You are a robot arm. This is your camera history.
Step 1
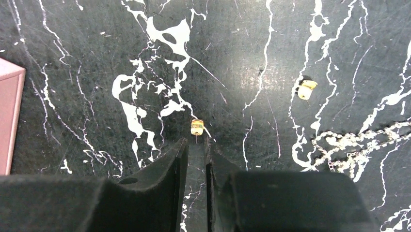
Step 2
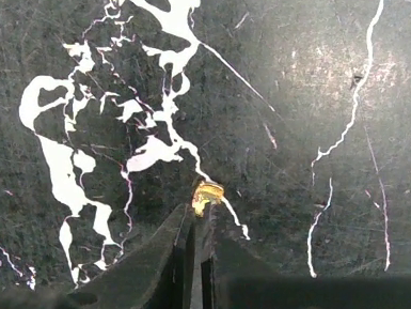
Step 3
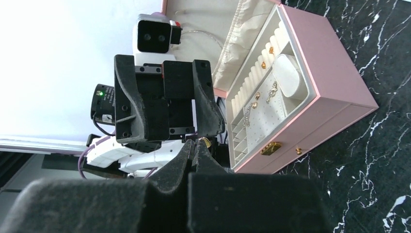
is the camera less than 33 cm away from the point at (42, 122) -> no
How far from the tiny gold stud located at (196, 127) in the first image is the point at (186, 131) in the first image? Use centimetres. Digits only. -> 1.2
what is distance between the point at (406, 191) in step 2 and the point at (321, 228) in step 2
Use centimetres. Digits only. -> 3.2
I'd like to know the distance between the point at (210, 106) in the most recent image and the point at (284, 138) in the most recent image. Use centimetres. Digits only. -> 12.0
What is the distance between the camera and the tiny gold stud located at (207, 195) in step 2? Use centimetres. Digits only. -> 16.0
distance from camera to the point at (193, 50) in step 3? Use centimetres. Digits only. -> 41.2
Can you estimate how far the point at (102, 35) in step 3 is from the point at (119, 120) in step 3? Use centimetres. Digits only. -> 54.0
